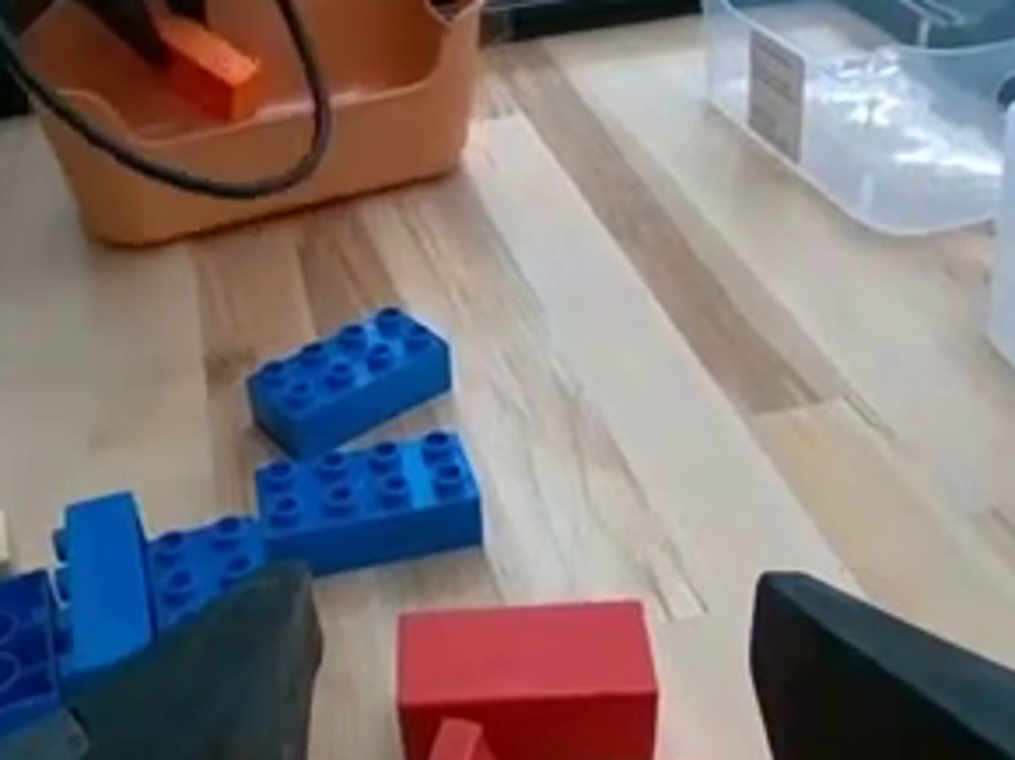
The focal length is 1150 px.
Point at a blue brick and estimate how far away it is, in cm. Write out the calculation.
Location: (327, 394)
Edge pixels: (259, 426), (438, 337)
Size in the image = sqrt((438 - 259)^2 + (426 - 337)^2) = 200 px
Actual size: about 6.8 cm
Depth = focal length * actual size / size in the image = 1150 * 6.8 / 200 = 39.1 cm
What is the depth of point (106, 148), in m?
0.458
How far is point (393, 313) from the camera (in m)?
0.410
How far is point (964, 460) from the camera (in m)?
0.359
